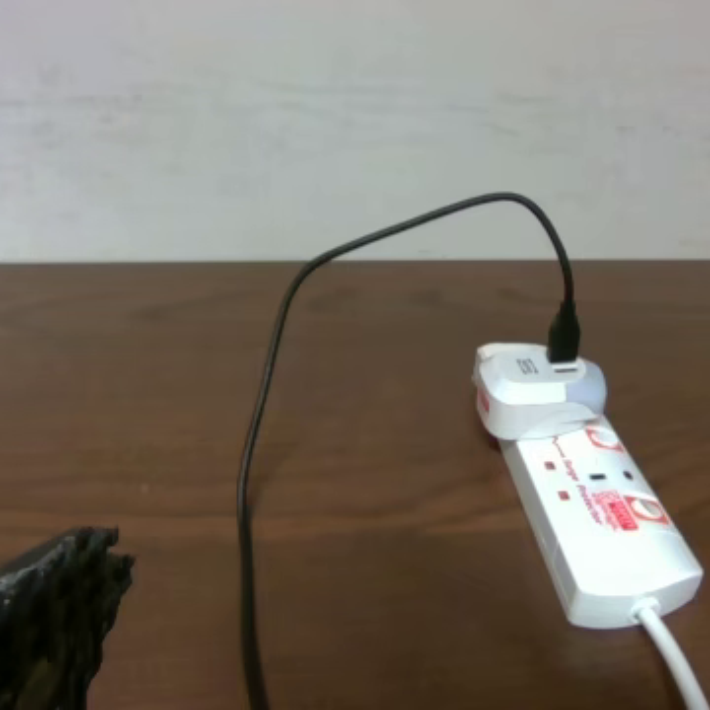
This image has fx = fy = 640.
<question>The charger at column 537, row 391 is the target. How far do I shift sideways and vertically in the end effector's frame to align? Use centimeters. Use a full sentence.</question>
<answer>To center the charger at column 537, row 391 on the tool axis, the gripper moves 6.2 centimeters to the right and 9.1 centimeters down.</answer>
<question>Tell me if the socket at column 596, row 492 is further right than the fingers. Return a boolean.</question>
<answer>True</answer>
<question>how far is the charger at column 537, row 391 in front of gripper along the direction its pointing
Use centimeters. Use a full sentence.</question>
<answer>Along the gripper's pointing direction, the charger at column 537, row 391 lies ahead of the fingertips by 23.4 centimeters.</answer>
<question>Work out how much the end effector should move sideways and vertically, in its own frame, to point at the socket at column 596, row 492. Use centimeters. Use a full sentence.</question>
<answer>The sideways and vertical offset from the gripper's axis to the socket at column 596, row 492 is 8.6 centimeters to the right and 12.4 centimeters down.</answer>
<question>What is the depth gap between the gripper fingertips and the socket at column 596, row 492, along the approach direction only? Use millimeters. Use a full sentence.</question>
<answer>The remaining forward travel before the fingers are even with the socket at column 596, row 492 is 189 millimeters.</answer>
